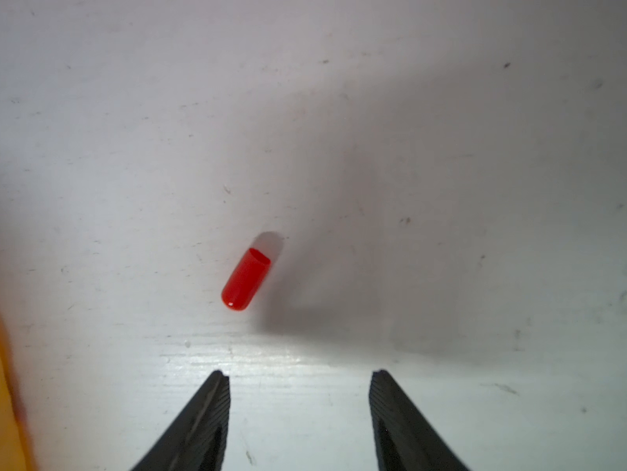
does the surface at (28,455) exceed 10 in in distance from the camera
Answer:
no
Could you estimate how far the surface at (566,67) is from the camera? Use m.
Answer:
0.09 m
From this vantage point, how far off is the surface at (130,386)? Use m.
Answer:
0.12 m
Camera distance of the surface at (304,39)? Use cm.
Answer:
9 cm
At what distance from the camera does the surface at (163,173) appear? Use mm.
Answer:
102 mm
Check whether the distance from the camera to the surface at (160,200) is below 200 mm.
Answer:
yes
